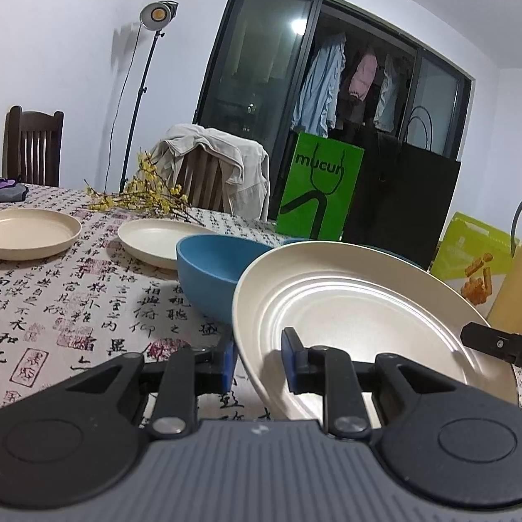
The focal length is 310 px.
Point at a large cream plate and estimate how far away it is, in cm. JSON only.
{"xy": [362, 301], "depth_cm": 22.2}
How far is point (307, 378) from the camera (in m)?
0.103
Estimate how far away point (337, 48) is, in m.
2.461
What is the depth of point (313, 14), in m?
1.864
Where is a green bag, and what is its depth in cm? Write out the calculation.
Position in the image: (323, 173)
Edges: (286, 181), (351, 197)
Size in pixels = √((351 - 286)² + (197 - 181)²) = 67 px
Physical size ≈ 17.7 cm
Depth = focal length × physical size / size in pixels = 310 × 17.7 / 67 = 81.9 cm
